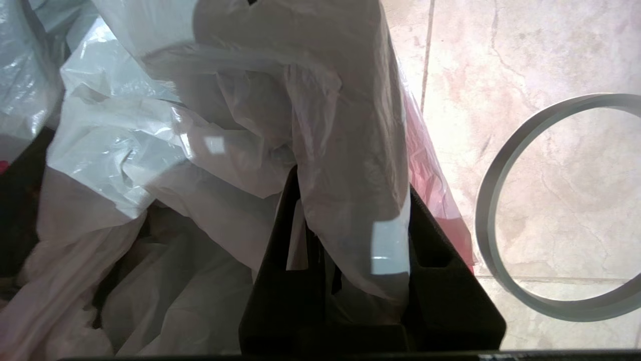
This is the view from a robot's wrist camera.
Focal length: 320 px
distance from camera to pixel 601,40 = 288 millimetres.
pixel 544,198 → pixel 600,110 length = 95 millimetres.
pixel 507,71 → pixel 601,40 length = 87 millimetres.
